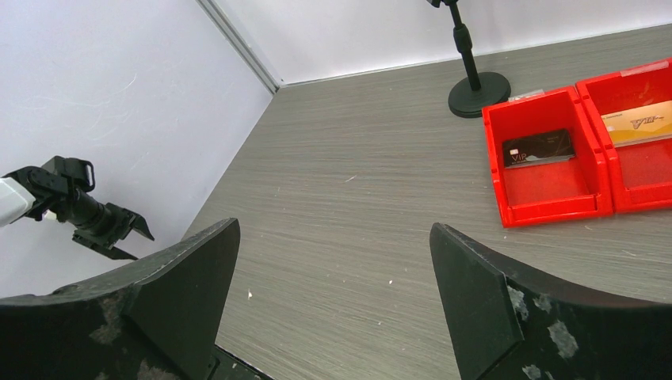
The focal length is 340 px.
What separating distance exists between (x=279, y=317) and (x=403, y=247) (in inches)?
9.41

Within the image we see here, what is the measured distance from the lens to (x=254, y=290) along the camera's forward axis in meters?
0.632

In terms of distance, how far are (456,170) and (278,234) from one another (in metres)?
0.360

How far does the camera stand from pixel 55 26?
27.19 inches

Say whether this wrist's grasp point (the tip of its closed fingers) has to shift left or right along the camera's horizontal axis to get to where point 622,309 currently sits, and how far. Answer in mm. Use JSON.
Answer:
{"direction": "right", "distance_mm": 45}

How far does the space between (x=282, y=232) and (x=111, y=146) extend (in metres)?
0.464

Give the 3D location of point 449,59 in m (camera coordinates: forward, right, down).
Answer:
(0.754, 0.247, -0.291)

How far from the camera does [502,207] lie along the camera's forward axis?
0.439m

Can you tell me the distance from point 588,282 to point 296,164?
58.8 centimetres

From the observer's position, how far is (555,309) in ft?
0.211

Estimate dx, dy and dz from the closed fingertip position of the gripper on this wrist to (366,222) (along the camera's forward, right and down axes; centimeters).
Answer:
(45.3, 5.3, 3.8)

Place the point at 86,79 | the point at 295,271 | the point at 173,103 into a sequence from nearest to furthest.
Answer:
the point at 295,271, the point at 86,79, the point at 173,103

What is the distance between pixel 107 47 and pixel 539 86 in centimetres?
89.9

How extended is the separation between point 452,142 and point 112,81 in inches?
29.81

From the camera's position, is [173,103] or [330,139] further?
[173,103]

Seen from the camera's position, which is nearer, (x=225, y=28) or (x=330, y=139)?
(x=330, y=139)

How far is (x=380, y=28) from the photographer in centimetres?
78.8

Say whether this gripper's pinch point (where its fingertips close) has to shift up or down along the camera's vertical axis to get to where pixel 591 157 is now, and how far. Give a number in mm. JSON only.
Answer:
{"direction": "up", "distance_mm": 58}

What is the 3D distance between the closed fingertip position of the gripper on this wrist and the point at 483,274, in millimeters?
70

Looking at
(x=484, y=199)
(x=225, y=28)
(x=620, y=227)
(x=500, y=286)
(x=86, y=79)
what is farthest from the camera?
(x=225, y=28)

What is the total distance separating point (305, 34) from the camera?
2.942 feet

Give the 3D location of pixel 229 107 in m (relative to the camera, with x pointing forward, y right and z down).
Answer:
(1.027, -0.327, -0.253)

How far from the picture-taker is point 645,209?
0.407 meters

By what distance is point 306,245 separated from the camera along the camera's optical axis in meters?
0.638

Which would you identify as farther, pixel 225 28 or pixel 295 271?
pixel 225 28

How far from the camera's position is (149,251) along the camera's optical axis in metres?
0.880

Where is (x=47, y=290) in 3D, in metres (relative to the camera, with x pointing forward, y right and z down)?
(0.716, -0.614, 0.209)
